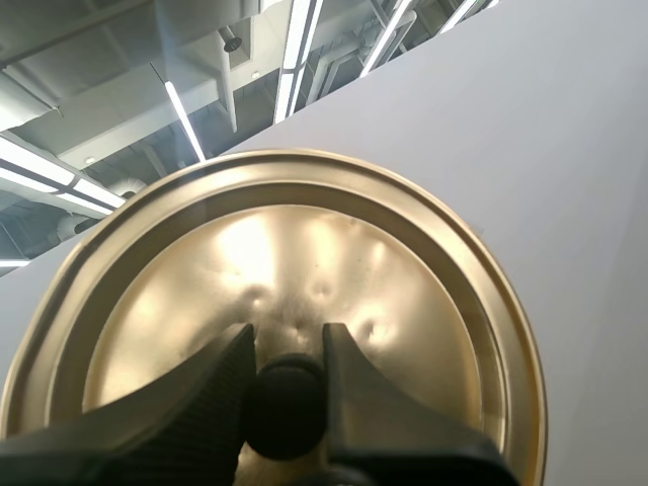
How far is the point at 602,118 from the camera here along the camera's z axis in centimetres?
27.6

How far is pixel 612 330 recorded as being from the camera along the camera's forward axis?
0.914 ft

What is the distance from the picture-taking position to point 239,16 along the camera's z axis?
37.7 cm

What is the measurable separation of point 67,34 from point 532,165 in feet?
1.27

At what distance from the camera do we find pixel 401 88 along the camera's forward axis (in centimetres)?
24.2

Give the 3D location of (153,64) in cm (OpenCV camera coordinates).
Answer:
(-17.1, -16.9, 38.2)

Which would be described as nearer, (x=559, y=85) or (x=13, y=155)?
(x=559, y=85)

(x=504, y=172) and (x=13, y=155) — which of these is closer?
(x=504, y=172)

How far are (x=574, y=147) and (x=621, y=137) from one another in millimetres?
41

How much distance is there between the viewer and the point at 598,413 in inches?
10.68

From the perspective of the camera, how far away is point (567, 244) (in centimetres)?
27.0

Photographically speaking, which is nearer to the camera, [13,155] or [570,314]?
[570,314]

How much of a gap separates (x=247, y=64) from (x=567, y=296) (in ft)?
1.20

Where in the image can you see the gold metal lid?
[305, 263]

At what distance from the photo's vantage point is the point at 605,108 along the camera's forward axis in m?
0.28

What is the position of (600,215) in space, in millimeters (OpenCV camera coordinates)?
(191, -16, 276)

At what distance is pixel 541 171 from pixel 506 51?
84 millimetres

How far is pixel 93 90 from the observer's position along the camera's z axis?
385mm
